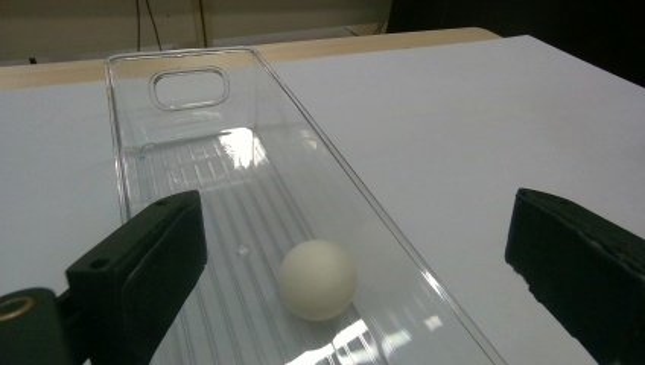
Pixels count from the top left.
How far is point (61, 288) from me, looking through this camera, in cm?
17.7 cm.
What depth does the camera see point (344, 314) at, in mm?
186 mm.
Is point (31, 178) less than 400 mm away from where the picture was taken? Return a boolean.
True
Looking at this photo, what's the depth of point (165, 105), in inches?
9.9 in.
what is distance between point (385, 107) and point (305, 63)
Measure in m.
0.120 m.
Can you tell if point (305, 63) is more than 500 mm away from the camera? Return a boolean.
False
